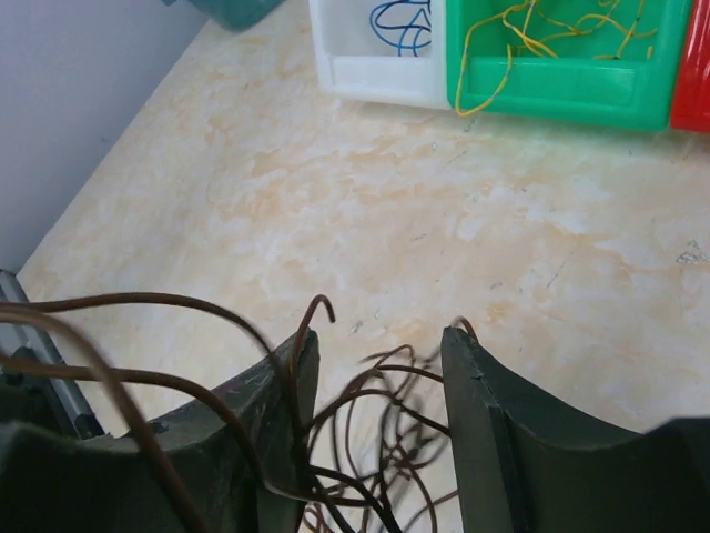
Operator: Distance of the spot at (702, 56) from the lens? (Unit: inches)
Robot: About 7.0 in.
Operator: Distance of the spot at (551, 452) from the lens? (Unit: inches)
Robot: About 2.1 in.
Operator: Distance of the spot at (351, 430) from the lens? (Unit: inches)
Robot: About 10.0 in.
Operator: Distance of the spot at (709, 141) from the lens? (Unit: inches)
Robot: About 8.3 in.
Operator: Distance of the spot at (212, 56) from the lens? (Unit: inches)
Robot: About 23.6 in.
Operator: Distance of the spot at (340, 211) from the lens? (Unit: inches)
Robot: About 13.3 in.
